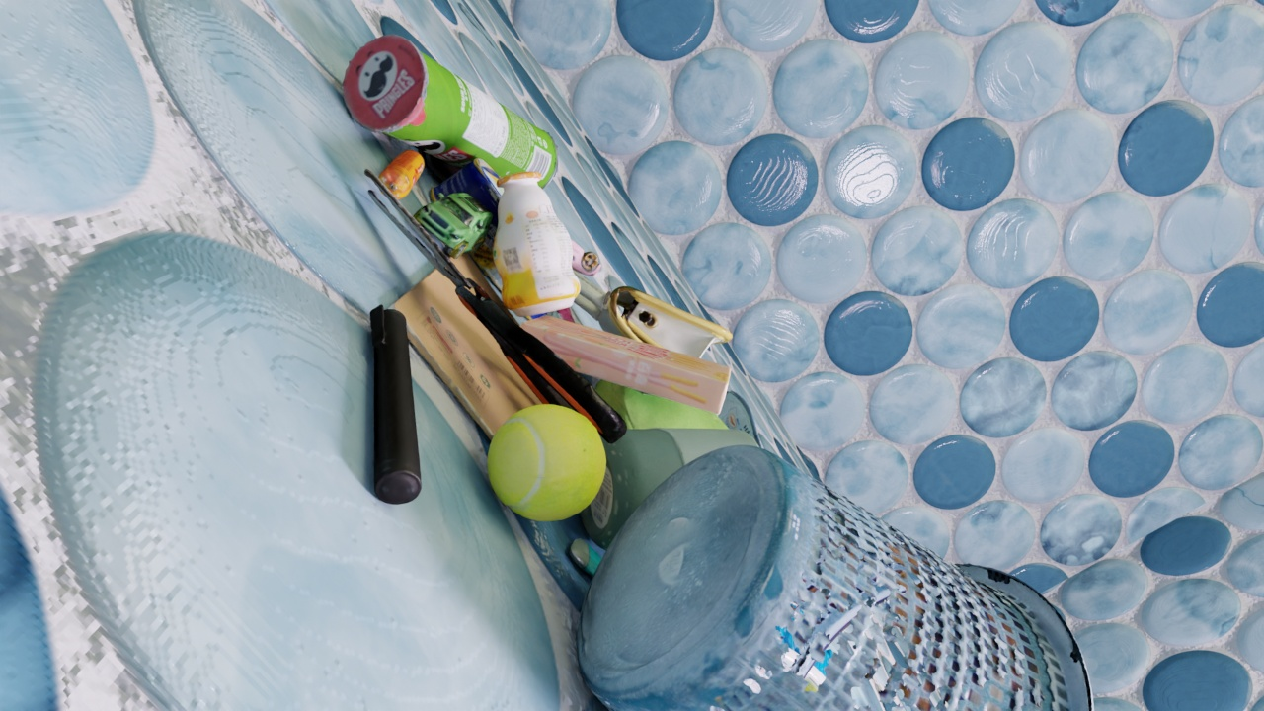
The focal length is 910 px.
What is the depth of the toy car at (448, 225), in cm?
67.6
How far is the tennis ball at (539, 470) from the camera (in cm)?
50.3
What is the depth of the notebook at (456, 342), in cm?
62.7
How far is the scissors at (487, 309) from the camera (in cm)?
55.9
